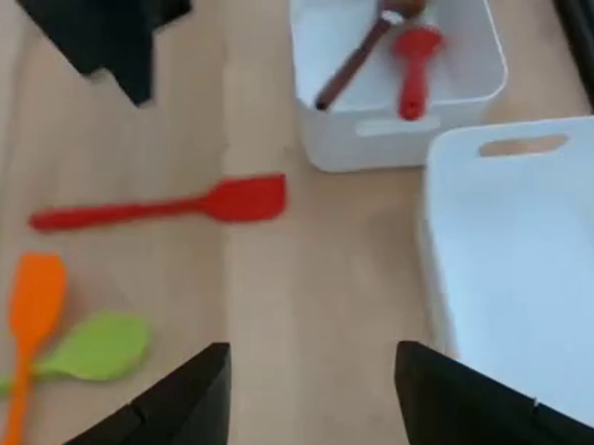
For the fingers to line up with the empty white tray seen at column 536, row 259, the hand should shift 18.5 centimetres right.
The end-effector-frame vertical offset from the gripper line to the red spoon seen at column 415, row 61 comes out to 8.0 centimetres up.
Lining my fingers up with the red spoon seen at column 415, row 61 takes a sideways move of 11.3 centimetres right.
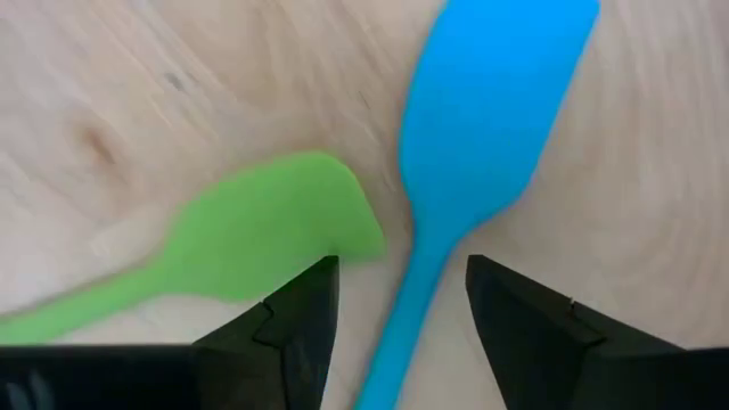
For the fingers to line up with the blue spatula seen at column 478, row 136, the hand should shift 2.0 centimetres right.
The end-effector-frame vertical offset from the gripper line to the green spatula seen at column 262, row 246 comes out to 0.4 centimetres up.
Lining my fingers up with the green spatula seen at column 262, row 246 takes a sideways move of 4.3 centimetres left.
